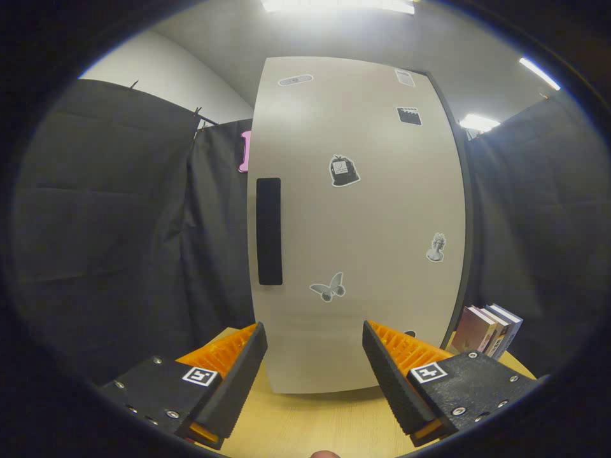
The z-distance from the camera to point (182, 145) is 99 cm.
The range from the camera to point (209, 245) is 96 cm.
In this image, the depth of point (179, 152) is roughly 97 cm.
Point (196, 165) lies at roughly 103 cm from the camera.
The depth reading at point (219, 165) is 105 cm.
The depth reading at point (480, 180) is 86 cm.
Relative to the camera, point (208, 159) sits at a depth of 107 cm.
